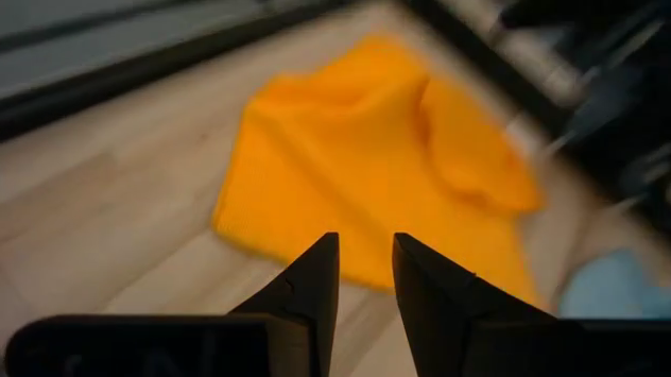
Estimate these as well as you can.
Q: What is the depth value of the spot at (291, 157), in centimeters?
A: Estimated at 29.3 centimeters.
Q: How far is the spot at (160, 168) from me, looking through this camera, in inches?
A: The camera is 10.3 inches from the spot at (160, 168).
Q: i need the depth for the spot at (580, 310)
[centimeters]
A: Close to 31.3 centimeters.
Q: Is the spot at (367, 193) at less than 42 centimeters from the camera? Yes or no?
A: yes
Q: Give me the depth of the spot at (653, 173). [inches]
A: The spot at (653, 173) sits about 16.2 inches away.
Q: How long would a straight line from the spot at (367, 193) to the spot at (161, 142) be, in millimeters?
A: About 173 millimeters apart.
